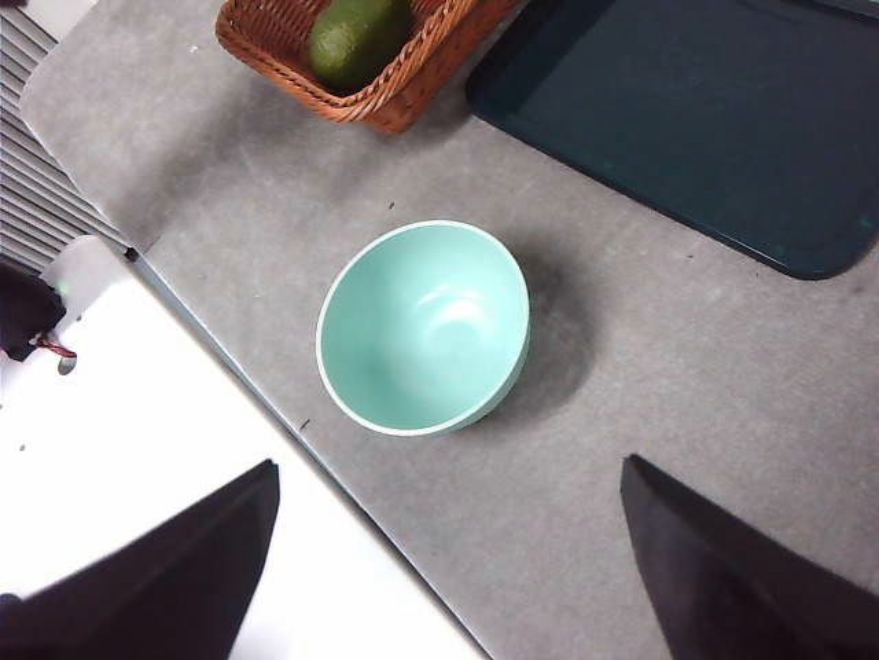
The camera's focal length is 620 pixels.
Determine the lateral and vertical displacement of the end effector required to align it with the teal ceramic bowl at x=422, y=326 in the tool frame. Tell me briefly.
You'd move 0.7 inches left and 2.5 inches down.
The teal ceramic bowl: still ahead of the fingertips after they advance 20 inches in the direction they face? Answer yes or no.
no
